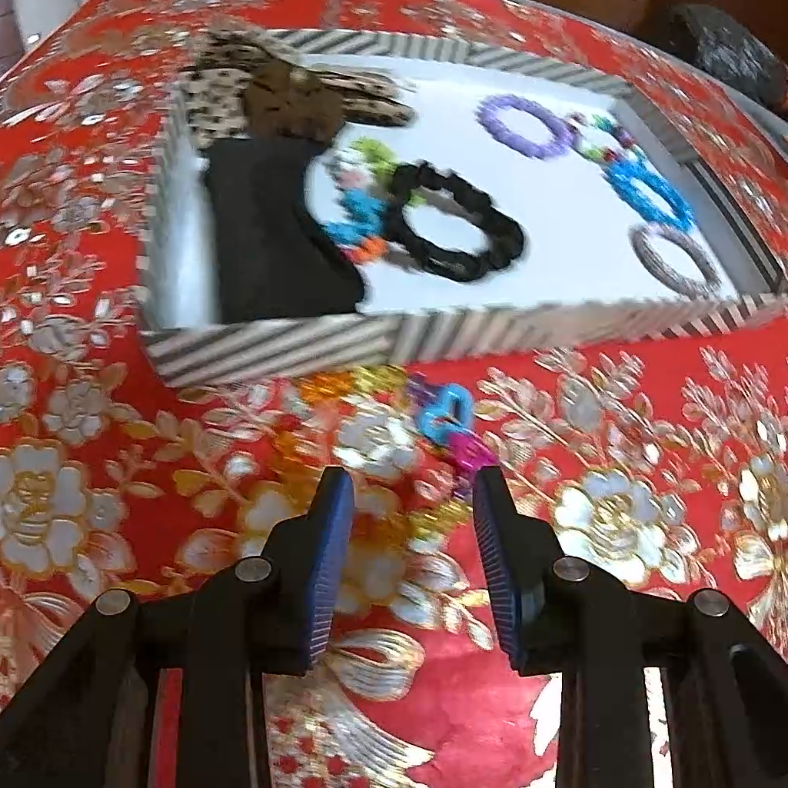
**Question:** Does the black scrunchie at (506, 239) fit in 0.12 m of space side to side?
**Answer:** Yes

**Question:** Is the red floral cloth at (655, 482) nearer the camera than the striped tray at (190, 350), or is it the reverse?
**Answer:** striped tray

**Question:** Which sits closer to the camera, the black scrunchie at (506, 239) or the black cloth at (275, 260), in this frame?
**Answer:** black cloth

